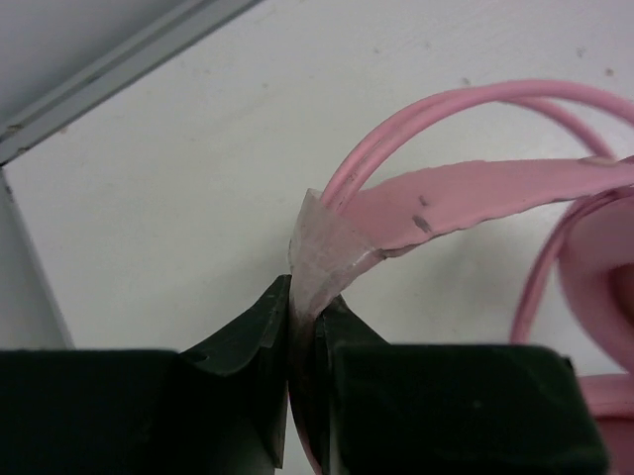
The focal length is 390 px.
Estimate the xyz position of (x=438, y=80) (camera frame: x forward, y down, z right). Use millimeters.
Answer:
(326, -132, 105)

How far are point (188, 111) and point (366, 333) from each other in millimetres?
349

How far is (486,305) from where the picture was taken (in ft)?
1.054

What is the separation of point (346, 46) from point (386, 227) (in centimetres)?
28.4

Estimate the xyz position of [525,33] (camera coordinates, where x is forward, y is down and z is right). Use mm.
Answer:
(310, -165, 172)

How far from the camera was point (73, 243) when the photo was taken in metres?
0.409

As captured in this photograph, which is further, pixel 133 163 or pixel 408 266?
pixel 133 163

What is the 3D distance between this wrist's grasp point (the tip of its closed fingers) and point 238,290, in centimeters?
23.3

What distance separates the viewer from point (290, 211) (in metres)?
0.357

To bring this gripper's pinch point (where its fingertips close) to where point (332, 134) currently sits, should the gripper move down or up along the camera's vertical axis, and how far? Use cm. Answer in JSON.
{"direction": "up", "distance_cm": 10.8}

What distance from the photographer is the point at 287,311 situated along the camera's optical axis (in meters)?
0.116

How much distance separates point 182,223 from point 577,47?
1.220 ft

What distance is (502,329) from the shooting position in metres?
0.318

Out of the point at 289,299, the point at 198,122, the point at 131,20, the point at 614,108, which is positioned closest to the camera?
the point at 289,299

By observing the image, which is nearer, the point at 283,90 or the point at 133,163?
the point at 283,90

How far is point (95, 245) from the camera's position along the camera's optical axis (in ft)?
1.322

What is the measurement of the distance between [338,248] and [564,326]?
28.7 cm

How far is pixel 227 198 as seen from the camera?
37.0cm

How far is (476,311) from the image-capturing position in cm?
32.3

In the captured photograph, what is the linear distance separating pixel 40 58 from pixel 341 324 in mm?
471

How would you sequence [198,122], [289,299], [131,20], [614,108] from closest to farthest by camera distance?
1. [289,299]
2. [614,108]
3. [198,122]
4. [131,20]

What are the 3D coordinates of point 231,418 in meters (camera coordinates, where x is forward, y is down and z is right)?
(0.055, 0.026, -0.012)

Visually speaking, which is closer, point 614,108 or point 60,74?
point 614,108

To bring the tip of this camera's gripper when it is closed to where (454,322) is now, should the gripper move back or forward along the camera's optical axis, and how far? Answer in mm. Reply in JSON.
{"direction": "forward", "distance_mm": 178}

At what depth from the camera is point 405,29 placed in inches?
13.05

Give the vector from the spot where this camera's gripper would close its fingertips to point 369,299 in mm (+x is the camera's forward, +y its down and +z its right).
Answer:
(194, 39, 54)

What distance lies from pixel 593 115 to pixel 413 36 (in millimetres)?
158
